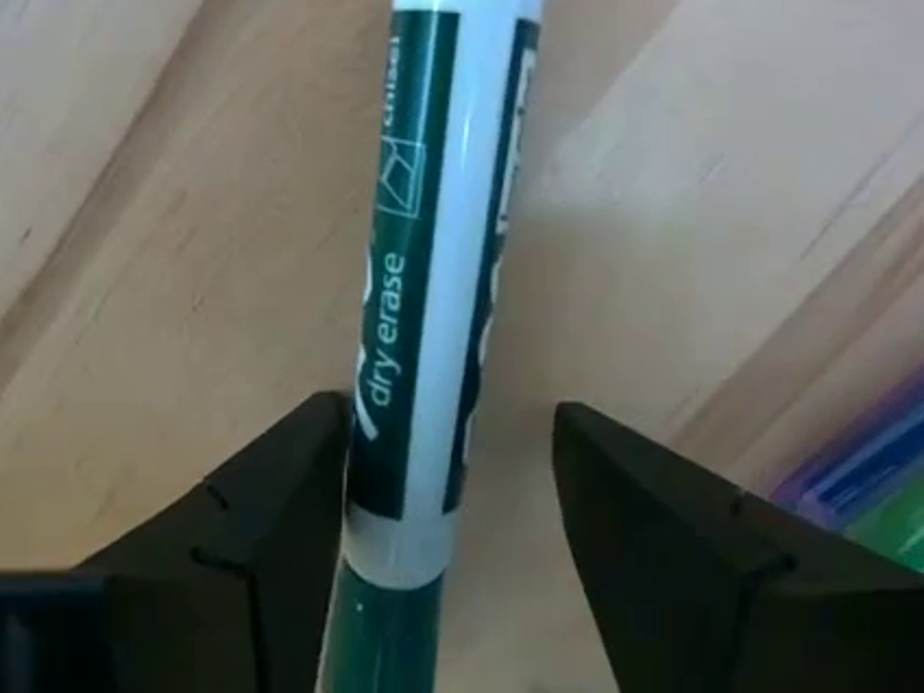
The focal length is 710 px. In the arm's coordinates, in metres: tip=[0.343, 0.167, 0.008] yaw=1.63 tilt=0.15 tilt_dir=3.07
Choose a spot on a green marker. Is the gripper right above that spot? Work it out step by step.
Green marker: pixel (452, 282)
Spot straight below the gripper: (452, 430)
Error right in the image ≈ -0.002 m
Error up in the image ≈ 0.026 m
Image right, in the arm's axes = (cos(yaw), sin(yaw)) = (cos(1.63), sin(1.63)) = (-0.059, 0.998)
Image up, in the arm's axes = (-sin(yaw), cos(yaw)) = (-0.998, -0.059)
Move = error right × image right + error up × image up = -0.002 × (-0.059, 0.998) + 0.026 × (-0.998, -0.059) = (-0.026, -0.004) m
Goal = tip + move = (0.343, 0.167) + (-0.026, -0.004) = (0.317, 0.163) m
Length of the move = √((-0.026)² + (-0.004)²) = 0.026 m
Lined up (within 0.02 m)? 0.026 ≥ 0.02, so no
